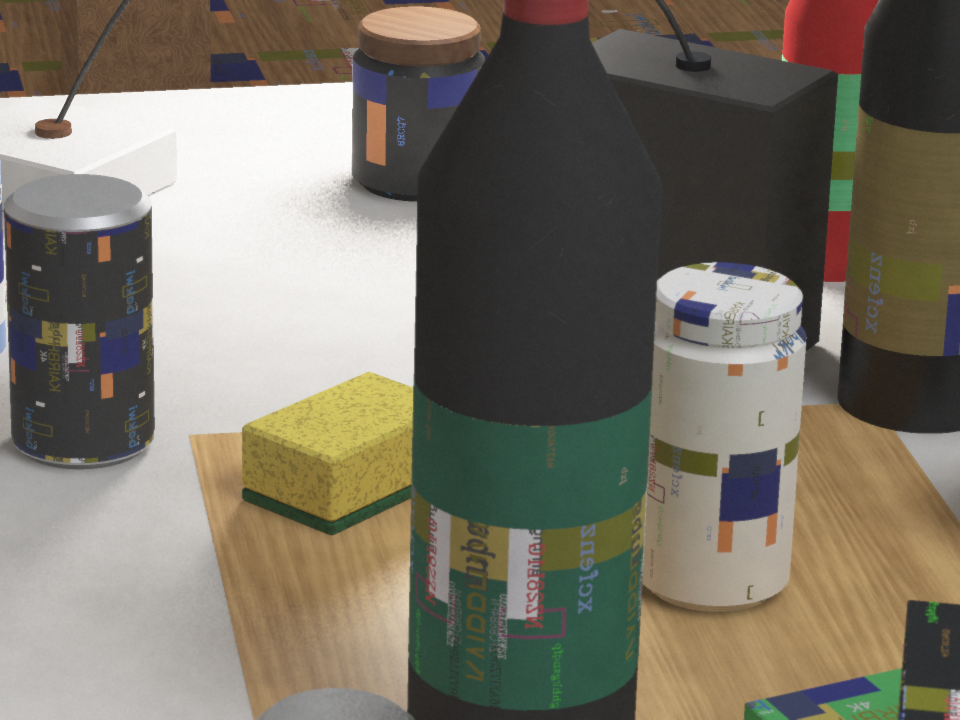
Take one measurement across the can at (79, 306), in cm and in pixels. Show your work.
True span ≈ 13.4 cm
Edges: (77, 174), (82, 468)
Span in pixels = √((82 − 77)² + (468 − 174)²) = 294 px
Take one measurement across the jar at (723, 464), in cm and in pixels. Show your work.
True span ≈ 14.5 cm
Edges: (716, 611), (733, 263)
Span in pixels = √((733 − 716)² + (611 − 263)²) = 348 px
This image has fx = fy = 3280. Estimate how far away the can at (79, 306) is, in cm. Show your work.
Distance = focal length × true span / span in pixels = 3280 × 13.4 / 294 = 149.5 cm
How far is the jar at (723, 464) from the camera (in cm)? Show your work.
Distance = focal length × true span / span in pixels = 3280 × 14.5 / 348 = 136.7 cm
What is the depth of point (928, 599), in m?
1.396
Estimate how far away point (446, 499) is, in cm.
119.5
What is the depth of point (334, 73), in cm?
478.6
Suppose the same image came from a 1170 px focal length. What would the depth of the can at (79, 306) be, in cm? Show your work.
Distance = focal length × true span / span in pixels = 1170 × 13.4 / 294 = 53.3 cm
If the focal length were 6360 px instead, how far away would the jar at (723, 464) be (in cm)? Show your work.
Distance = focal length × true span / span in pixels = 6360 × 14.5 / 348 = 265.0 cm
